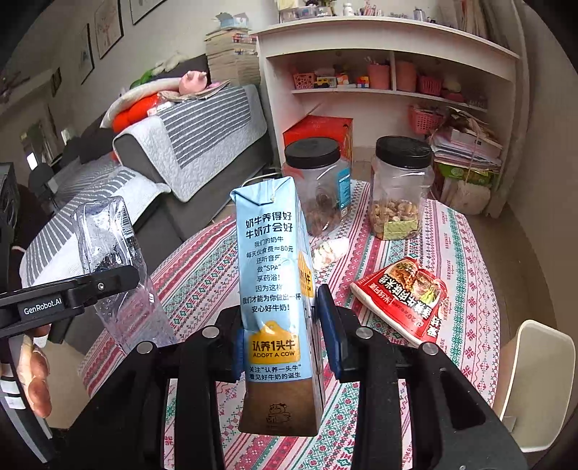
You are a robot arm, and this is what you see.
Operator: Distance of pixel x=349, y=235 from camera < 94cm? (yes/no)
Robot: yes
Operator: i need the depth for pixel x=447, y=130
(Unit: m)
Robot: approx. 0.645m
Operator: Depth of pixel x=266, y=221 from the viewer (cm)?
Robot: approx. 9.5cm
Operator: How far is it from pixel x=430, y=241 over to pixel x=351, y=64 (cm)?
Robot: approx. 96.6cm
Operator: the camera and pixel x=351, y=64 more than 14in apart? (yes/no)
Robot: yes
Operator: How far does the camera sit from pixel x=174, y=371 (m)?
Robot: approx. 0.060m
